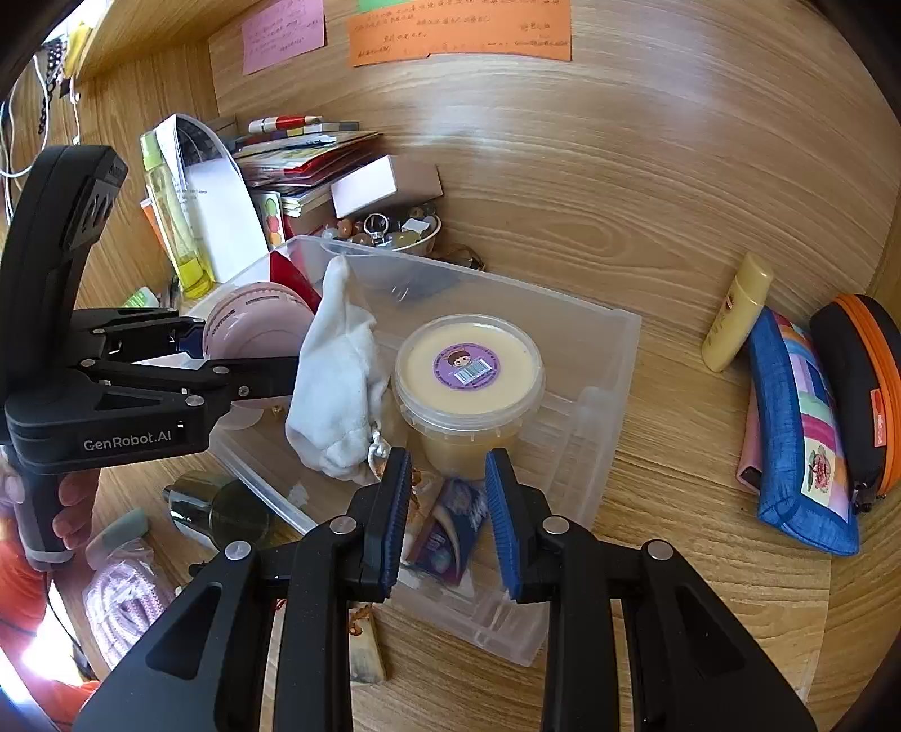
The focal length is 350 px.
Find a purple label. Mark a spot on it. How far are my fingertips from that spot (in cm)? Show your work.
Where the fingertips would meet: pixel (448, 470), depth ≈ 12.9 cm
Purple label: pixel (464, 367), depth ≈ 15.5 cm
Forward = object depth - fingertip depth = 15.5 - 12.9 = 2.6 cm
Right of the fingertips ≈ 0.8 cm
Down from the fingertips ≈ -4.0 cm
Distance = √(forward² + right² + down²) = √(2.6² + 0.8² + (-4.0)²) = 4.8 cm
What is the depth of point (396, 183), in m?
0.241
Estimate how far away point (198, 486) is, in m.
0.134
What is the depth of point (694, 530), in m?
0.152
